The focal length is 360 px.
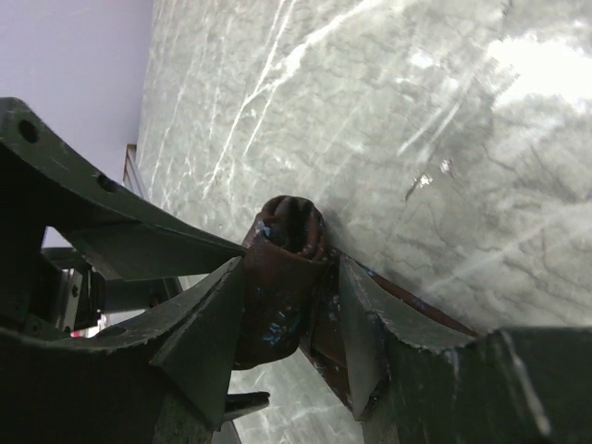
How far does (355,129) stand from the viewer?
170mm

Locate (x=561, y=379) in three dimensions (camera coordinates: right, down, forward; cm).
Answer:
(2.2, 1.3, 3.0)

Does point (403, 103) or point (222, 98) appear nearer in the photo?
point (403, 103)

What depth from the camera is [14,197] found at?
127mm

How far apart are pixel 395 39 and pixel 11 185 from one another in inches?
6.07

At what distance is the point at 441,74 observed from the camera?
0.133 metres

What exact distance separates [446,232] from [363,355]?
0.210 feet

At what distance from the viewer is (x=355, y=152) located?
17.1 cm

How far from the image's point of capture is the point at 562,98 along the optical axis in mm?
101

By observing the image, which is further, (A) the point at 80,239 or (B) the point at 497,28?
(A) the point at 80,239

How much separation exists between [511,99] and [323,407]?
0.550 ft

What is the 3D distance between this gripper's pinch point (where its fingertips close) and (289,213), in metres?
0.032

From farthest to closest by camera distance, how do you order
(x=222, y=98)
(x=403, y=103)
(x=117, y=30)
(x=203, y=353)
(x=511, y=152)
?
(x=117, y=30) > (x=222, y=98) > (x=403, y=103) > (x=511, y=152) > (x=203, y=353)

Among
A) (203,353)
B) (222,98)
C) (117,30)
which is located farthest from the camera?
(117,30)

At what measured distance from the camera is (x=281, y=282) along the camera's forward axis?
5.93 inches

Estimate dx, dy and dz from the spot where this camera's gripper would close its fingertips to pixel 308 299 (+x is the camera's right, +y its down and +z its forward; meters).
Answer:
(0.008, 0.016, 0.011)

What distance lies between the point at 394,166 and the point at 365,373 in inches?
3.59

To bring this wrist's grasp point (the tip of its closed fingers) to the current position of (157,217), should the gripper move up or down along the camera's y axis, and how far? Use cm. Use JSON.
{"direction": "up", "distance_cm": 1.9}

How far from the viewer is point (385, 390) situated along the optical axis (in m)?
0.064

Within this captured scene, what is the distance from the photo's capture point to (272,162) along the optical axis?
23.2 centimetres

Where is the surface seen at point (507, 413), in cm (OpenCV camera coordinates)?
(1.8, 1.7, 3.2)

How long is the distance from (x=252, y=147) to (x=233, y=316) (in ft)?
0.506

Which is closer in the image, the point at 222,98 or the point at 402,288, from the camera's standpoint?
the point at 402,288

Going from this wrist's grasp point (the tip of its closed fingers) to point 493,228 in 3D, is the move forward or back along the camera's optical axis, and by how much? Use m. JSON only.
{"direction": "back", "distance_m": 0.031}

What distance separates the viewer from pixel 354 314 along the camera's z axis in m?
0.103

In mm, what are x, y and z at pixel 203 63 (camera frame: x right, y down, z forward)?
(-92, -144, 333)

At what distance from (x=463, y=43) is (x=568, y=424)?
0.424ft
